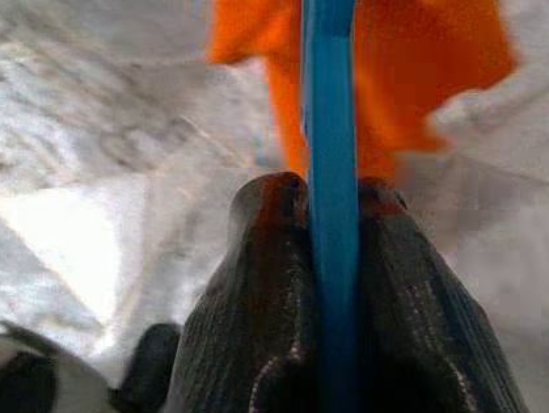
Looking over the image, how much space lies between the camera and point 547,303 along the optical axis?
2.128 ft

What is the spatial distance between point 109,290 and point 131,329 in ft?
0.221

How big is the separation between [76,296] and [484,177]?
593 millimetres

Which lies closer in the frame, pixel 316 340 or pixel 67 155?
pixel 316 340

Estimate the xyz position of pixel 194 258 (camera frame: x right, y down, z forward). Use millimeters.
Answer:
(-110, 72, 754)

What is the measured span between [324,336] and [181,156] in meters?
0.759

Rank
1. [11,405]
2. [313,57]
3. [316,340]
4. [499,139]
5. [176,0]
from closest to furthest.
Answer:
[316,340]
[313,57]
[11,405]
[499,139]
[176,0]

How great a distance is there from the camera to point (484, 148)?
713 millimetres

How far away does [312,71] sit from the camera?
0.082 meters

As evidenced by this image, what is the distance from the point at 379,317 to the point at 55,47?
3.248ft

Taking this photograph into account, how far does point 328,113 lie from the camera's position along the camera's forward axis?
7.8 centimetres

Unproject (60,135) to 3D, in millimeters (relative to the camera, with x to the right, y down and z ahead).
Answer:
(-340, -114, 868)

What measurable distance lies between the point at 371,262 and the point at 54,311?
79.7 cm

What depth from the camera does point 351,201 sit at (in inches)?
2.82

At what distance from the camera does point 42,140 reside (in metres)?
0.872

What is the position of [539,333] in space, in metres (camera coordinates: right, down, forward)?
(0.328, 0.157, 0.643)

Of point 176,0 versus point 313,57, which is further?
point 176,0

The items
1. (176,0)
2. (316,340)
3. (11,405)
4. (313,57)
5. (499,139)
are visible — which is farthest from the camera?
(176,0)

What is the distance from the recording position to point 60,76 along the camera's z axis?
90.4 cm

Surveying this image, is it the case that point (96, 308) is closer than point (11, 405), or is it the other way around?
point (11, 405)

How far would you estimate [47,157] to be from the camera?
86.1 centimetres

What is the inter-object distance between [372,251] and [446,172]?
2.253 feet

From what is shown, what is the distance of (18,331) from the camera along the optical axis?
0.462 m
